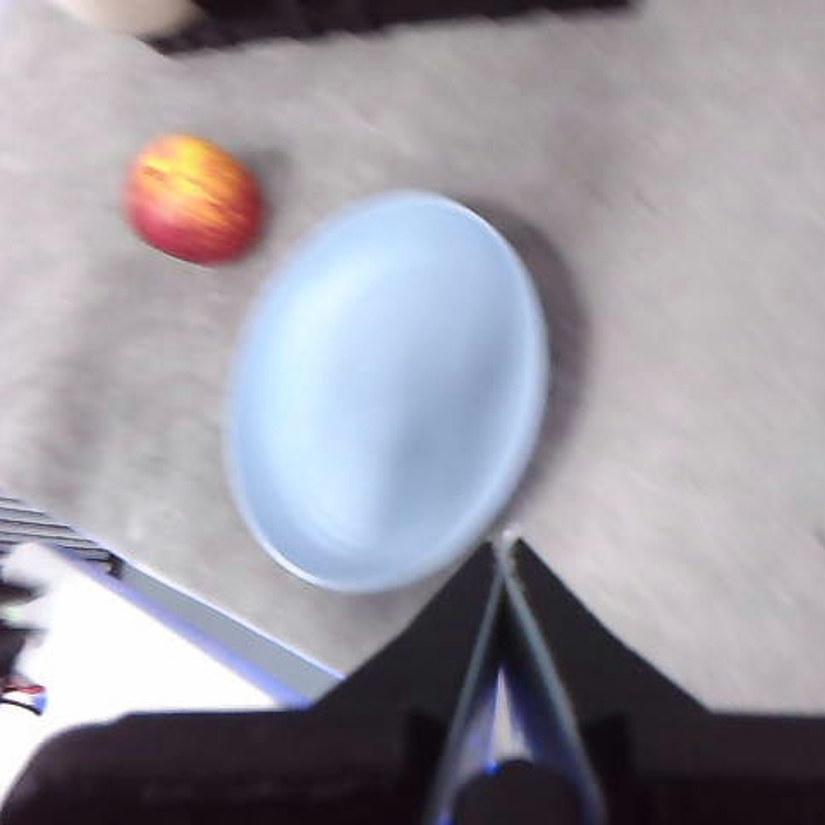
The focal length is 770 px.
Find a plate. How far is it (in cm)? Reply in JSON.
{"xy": [389, 389], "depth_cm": 41.2}
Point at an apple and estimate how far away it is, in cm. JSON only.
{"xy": [193, 200], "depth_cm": 44.8}
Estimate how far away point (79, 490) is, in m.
0.54
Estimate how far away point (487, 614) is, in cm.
10.1
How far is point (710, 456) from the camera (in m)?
0.31
